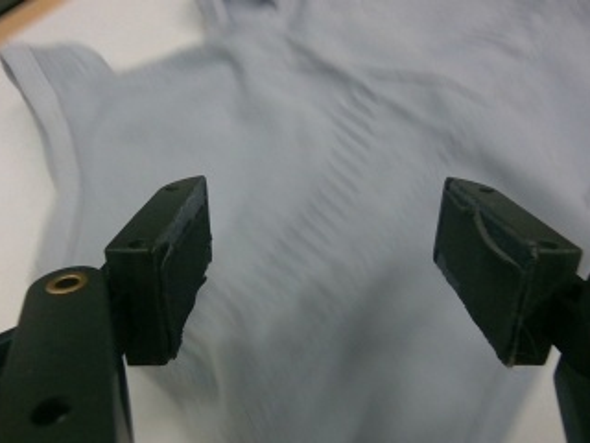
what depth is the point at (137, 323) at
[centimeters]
7.9 cm.
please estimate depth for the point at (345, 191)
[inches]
7.6 in.
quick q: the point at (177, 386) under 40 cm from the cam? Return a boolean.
True
